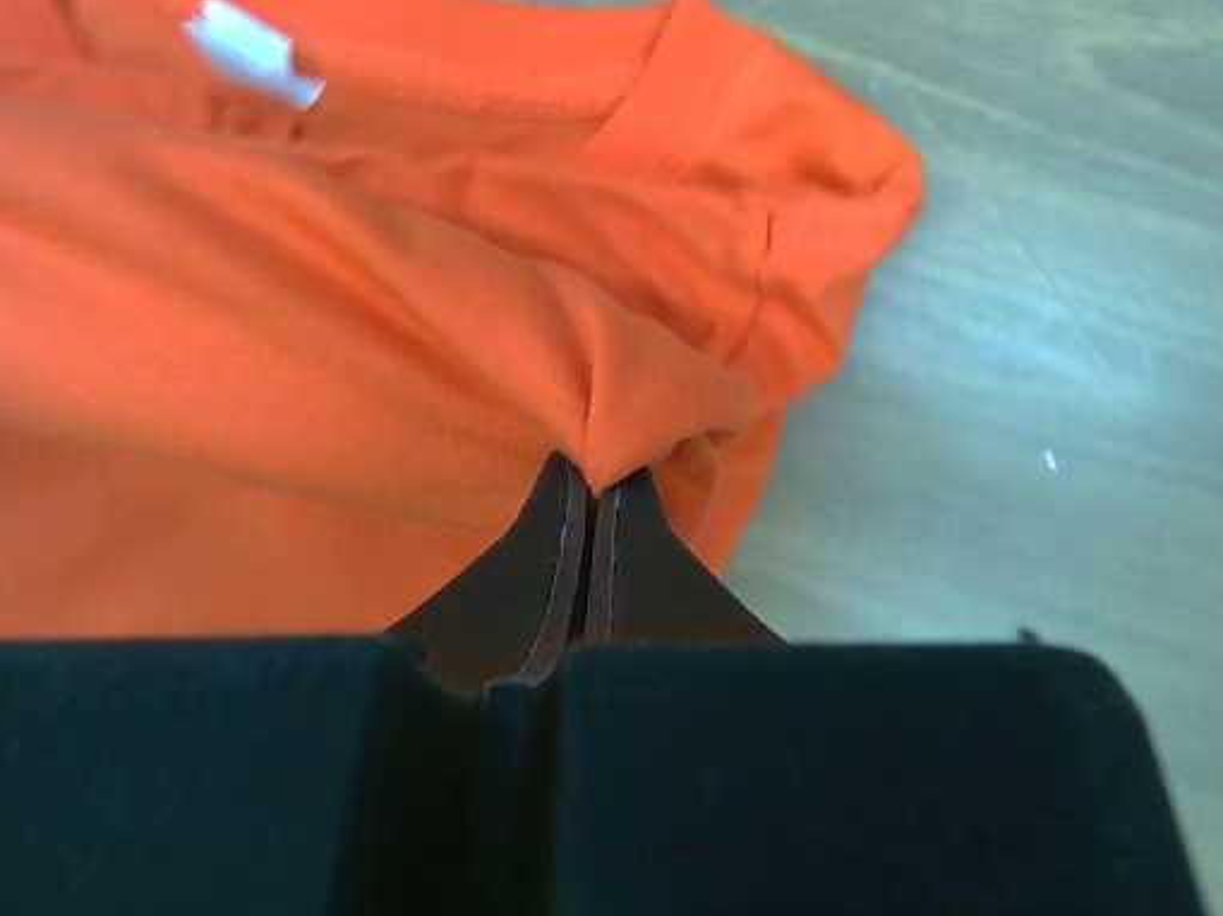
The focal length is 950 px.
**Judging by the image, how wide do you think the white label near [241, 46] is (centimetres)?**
1.5

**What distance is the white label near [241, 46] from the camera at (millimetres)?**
220

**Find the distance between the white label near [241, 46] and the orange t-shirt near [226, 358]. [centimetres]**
9.5

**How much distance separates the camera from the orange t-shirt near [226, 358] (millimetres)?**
163

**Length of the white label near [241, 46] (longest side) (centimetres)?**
3.5

